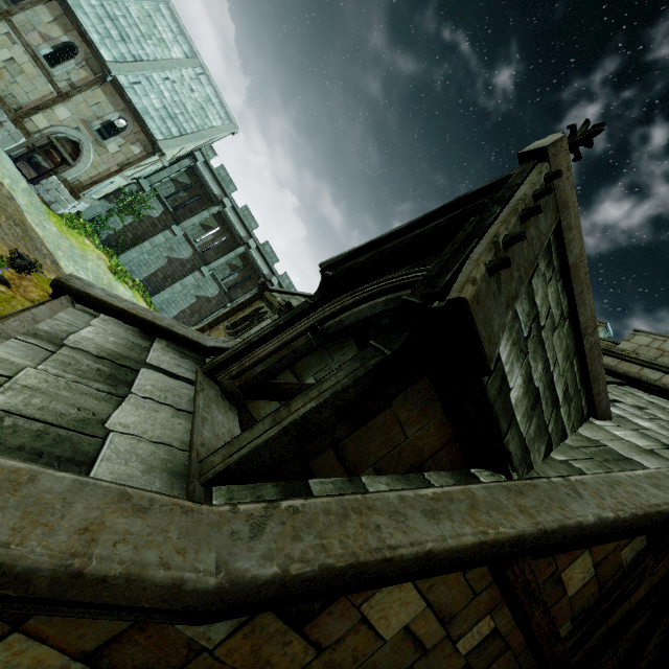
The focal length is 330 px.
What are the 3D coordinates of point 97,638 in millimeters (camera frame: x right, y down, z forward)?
(-1288, 1653, 1820)

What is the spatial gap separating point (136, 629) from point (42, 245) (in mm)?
20877

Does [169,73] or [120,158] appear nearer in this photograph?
[120,158]

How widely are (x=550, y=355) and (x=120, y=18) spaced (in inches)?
1156

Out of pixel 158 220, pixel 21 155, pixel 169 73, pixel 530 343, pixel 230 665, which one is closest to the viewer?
pixel 230 665

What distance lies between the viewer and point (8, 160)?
1875 cm

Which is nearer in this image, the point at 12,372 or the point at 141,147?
the point at 12,372

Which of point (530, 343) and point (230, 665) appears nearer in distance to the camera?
point (230, 665)

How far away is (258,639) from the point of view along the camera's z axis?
224 cm

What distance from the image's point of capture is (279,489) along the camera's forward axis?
9.07ft

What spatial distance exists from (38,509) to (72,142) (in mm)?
25987

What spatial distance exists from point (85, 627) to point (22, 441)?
116 centimetres

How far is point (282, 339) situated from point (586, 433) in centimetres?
511

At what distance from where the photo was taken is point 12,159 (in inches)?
746

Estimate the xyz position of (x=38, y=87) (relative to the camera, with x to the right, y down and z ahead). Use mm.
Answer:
(-16501, -13765, 18625)

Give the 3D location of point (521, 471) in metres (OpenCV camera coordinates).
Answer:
(2.02, 1.49, 3.62)

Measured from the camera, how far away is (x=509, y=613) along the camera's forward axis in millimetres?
3350

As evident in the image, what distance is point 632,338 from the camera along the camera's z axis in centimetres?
1085

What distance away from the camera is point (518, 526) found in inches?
104

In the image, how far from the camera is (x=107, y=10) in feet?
64.1

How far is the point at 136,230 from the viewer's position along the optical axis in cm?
2572

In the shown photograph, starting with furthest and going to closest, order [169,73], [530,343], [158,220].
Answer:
[158,220] > [169,73] > [530,343]

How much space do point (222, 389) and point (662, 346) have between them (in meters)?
12.7
